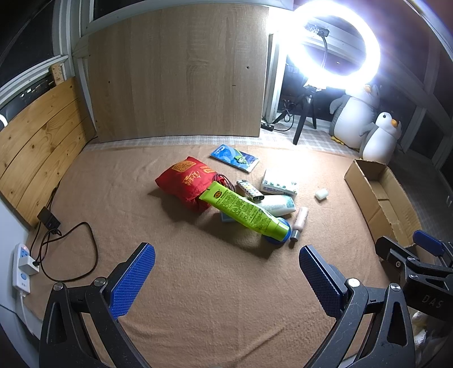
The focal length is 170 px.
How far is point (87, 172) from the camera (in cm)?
38.1
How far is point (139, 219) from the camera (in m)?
0.300
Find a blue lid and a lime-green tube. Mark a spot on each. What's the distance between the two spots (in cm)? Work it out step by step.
Blue lid: pixel (269, 239), depth: about 28.2 cm
Lime-green tube: pixel (238, 207), depth: about 28.3 cm
Difference across the image: about 7.7 cm
Depth difference = 28.3 - 28.2 = 0.1 cm
Straight-line distance = sqrt(difference across the image^2 + depth difference^2) = sqrt(7.7^2 + 0.1^2) = 7.7 cm
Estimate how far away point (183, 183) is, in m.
0.304
